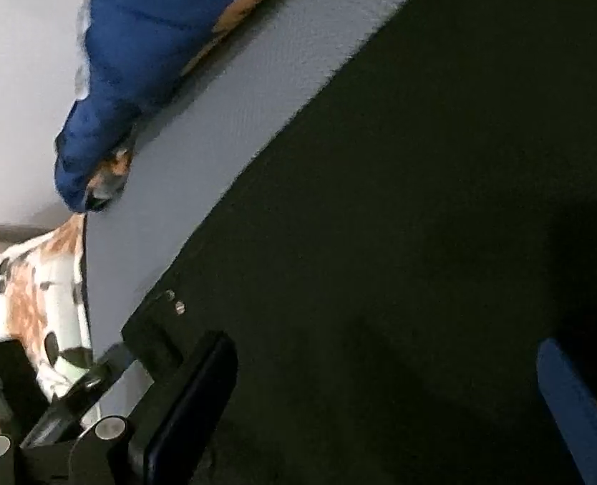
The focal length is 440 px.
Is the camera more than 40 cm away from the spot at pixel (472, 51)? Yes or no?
no
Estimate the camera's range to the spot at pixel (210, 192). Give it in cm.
The camera sees the spot at pixel (210, 192) at a depth of 31.0 cm.
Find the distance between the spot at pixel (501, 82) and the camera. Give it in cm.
In this image, the depth of the spot at pixel (501, 82) is roughly 13.9 cm.
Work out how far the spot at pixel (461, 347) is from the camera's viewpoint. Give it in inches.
The spot at pixel (461, 347) is at a depth of 5.9 in.
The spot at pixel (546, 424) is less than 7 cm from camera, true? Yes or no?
no
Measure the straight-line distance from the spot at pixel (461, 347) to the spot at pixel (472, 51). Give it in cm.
Taking depth into account, the spot at pixel (461, 347) and the spot at pixel (472, 51) are 11.3 cm apart.
